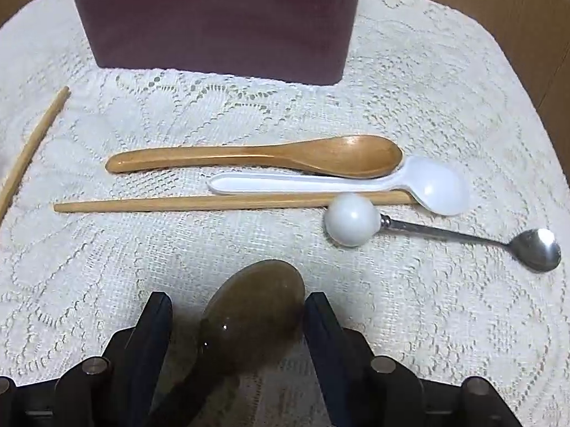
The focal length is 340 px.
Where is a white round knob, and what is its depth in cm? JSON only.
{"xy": [350, 216], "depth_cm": 13.0}
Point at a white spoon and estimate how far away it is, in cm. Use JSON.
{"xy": [439, 189], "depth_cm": 14.0}
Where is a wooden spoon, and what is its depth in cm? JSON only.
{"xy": [350, 157], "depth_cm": 15.2}
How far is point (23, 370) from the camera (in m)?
0.111
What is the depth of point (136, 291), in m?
0.131
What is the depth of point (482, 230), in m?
0.137
